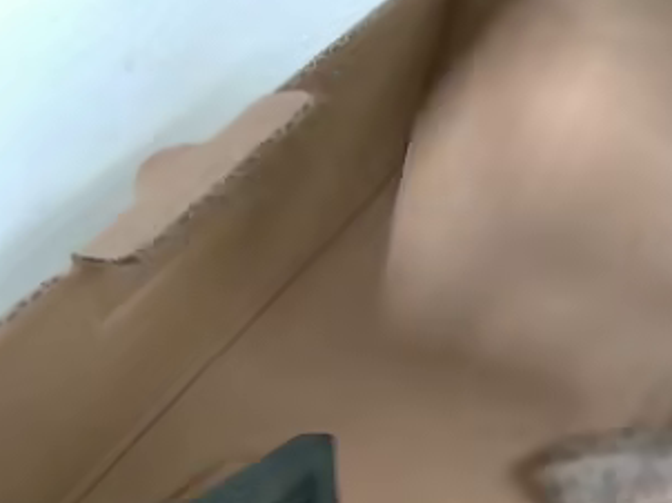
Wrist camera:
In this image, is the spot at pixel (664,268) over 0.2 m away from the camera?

Yep.

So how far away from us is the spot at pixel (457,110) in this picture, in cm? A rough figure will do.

30 cm.

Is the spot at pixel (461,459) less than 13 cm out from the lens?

Nope.

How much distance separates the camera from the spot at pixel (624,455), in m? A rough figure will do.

0.28 m.

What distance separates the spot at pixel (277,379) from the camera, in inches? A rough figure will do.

12 in.

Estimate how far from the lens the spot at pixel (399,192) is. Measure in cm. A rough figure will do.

33 cm.

